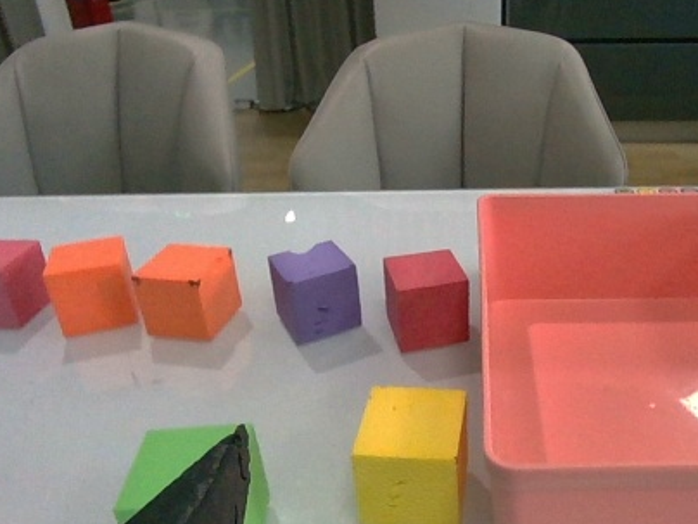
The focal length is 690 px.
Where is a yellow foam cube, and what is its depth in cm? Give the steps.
Pixel: (412, 436)
Opposite edges: (352, 457), (464, 462)
Apparent size = sqrt((464 - 352)**2 + (462 - 457)**2) = 112 px
Physical size ~ 6.2 cm
Depth = focal length * physical size / apparent size = 690 * 6.2 / 112 = 38.2 cm
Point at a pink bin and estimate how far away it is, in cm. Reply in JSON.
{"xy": [678, 350], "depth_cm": 56.5}
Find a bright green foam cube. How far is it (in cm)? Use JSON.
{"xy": [170, 452], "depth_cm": 38.1}
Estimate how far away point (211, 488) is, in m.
0.086
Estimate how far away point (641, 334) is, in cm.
58.3
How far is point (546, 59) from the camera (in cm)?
102.0
